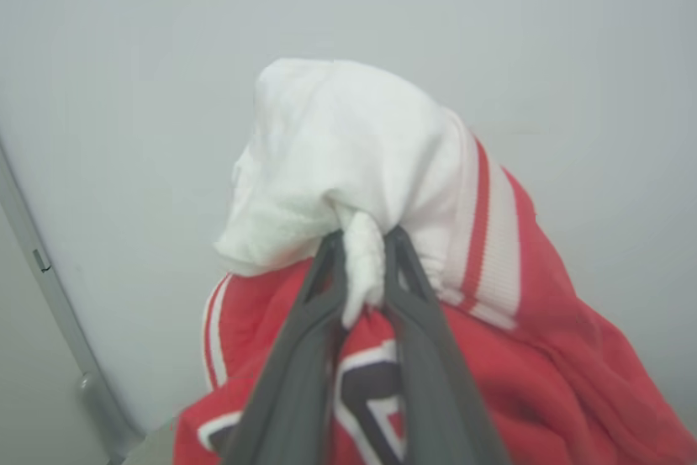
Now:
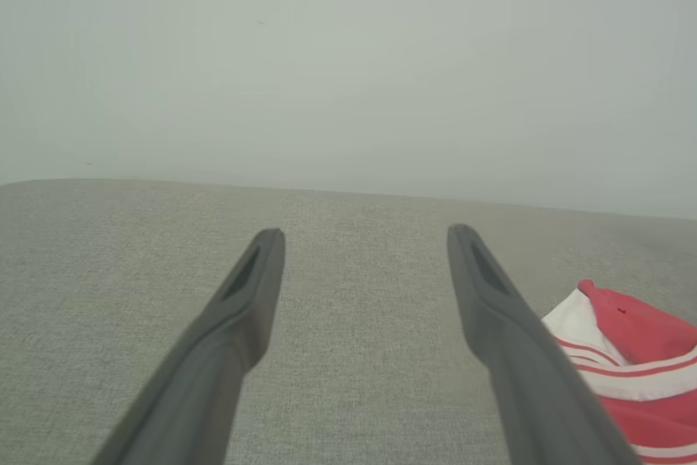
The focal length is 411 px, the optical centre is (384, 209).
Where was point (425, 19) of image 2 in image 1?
[645, 190]
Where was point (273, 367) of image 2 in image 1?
out of view
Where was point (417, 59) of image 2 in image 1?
[633, 232]
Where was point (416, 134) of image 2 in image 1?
[630, 312]
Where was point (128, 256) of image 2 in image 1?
out of view
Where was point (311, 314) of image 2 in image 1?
out of view
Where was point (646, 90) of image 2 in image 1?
out of view
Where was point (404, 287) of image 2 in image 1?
out of view
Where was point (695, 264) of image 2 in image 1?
out of view
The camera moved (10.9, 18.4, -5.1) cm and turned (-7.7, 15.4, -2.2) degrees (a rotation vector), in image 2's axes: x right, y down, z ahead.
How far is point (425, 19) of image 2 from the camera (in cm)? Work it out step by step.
Same point in image 1: (645, 190)
Lens distortion: small
Corrected for the turn = (645, 190) rotated by (7.7, -15.4, 2.2) degrees = (513, 146)
Disparity in y = 146 − 19 = 127 px
Pixels from centre = 146 − 209 = -63 px
Depth = (focal length × move down − pixels from centre × move ahead) ÷ disparity = (411 × 18.4 − (-63) × (-5.1)) ÷ 127 = (7562.4 − 321.3) ÷ 127 = 7241.1 ÷ 127 = 57.0 cm
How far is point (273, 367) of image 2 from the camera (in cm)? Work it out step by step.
Same point in image 1: out of view, so can't triangulate
Depth by eye ≈ 25.2 cm
